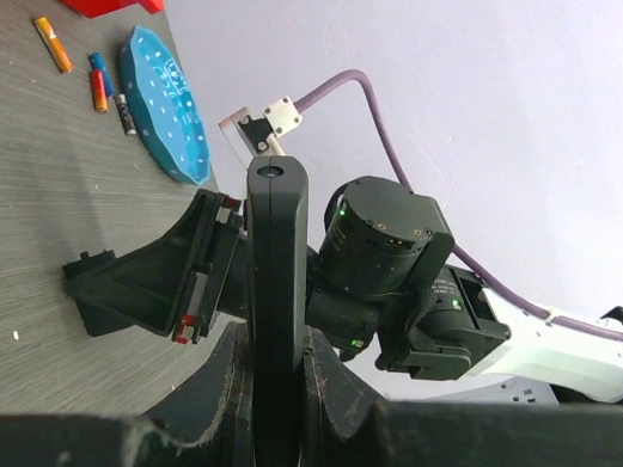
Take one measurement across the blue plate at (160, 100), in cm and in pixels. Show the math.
Real span ≈ 18.2 cm
Opposite edges: (133, 28), (191, 183)
Apparent span = √((191 − 133)² + (183 − 28)²) = 165 px
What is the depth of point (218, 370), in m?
0.10
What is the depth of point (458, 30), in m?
0.73
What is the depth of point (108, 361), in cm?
34.9
